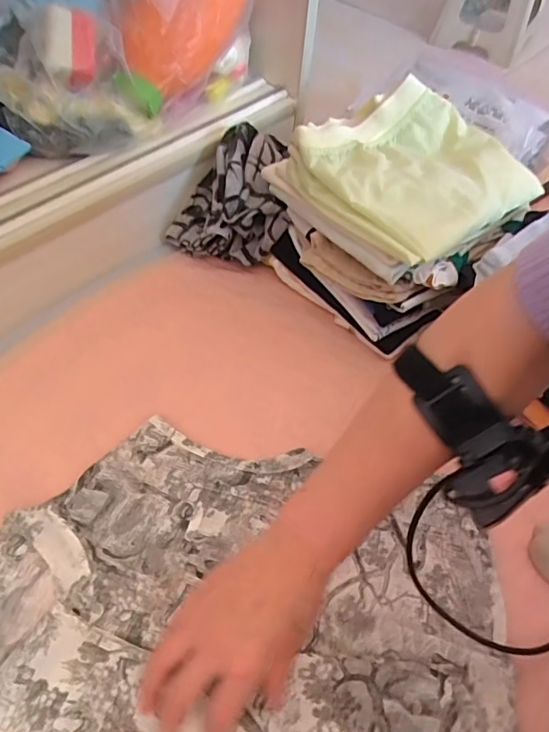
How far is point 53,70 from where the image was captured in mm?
513

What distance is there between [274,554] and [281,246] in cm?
38.8

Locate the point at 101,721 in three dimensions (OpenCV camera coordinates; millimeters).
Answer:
(-120, 246, 368)

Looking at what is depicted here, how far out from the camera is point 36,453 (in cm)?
49.0

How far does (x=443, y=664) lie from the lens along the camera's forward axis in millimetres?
398

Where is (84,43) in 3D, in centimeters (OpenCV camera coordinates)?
(-18.3, -31.2, 51.4)

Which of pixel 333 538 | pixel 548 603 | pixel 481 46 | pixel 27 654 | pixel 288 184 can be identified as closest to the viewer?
pixel 333 538

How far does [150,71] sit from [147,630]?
0.528m

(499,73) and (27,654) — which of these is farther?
(499,73)

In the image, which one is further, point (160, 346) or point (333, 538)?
point (160, 346)

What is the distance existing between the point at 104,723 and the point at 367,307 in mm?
417

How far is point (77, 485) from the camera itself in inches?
18.29

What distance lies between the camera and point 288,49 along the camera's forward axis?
668 millimetres

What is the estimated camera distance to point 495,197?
0.526 meters

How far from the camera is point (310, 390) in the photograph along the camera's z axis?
0.574 meters

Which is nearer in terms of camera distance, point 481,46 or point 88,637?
point 88,637

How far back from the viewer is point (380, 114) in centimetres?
57.5

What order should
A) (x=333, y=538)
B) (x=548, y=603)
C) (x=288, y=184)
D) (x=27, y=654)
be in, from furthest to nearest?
(x=288, y=184) → (x=548, y=603) → (x=27, y=654) → (x=333, y=538)

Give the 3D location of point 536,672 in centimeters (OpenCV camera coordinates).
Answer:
(19.9, 23.3, 40.3)

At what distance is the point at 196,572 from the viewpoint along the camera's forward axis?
432 millimetres

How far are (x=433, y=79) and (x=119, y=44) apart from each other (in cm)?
37.7

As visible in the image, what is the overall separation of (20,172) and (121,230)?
122mm
